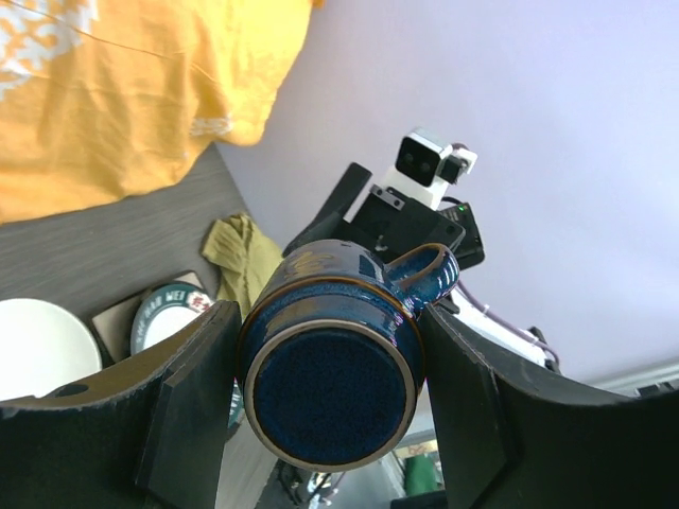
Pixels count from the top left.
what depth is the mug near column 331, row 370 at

~11.5 cm

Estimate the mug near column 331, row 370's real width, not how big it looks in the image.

~5.6 cm

